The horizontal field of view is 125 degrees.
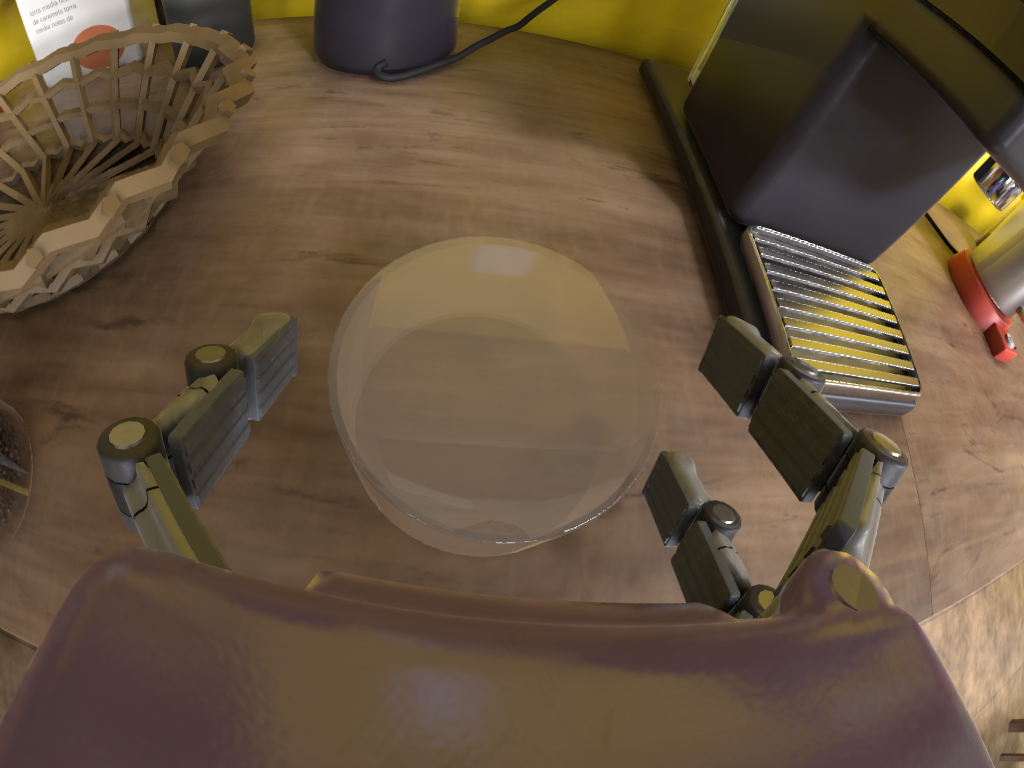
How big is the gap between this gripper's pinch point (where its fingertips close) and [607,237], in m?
0.135

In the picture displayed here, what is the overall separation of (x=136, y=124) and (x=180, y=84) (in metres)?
0.079

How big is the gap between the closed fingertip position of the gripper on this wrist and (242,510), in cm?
10.6

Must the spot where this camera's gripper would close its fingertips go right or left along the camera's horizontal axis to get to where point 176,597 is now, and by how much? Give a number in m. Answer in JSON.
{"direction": "left", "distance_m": 0.018}

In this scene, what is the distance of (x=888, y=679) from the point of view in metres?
0.027

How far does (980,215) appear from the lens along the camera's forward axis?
0.461 m

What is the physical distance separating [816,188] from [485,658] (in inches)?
10.89

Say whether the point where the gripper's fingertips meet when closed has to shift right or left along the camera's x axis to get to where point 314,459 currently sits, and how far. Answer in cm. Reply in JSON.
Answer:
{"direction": "left", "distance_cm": 6.9}

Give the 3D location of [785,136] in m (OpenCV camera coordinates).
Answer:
(0.138, -0.125, 0.185)

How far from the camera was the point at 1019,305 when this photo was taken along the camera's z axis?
29.1 centimetres

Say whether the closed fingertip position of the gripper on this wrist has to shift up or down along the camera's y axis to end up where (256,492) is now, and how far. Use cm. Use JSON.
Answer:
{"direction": "down", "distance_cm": 4.2}

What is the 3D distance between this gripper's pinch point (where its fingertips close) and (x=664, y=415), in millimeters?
93

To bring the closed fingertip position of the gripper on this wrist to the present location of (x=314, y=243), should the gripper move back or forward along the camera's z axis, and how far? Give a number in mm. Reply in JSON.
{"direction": "forward", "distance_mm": 57}

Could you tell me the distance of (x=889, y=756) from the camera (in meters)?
0.020

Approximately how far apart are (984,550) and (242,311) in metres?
0.512

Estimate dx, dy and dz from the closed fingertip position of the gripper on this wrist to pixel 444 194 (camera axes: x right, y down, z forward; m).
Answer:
(-0.031, -0.099, 0.086)

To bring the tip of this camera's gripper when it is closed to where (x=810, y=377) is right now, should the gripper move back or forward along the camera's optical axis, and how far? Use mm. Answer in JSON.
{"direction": "back", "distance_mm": 43}

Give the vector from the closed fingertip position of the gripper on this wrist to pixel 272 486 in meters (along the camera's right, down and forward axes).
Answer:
(-0.084, 0.040, 0.009)

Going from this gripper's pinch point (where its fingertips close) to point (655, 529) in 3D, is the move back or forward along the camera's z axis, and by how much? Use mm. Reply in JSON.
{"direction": "forward", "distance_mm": 31}

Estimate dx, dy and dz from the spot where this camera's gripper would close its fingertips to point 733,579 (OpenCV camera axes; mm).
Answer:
(66, 56, -35)
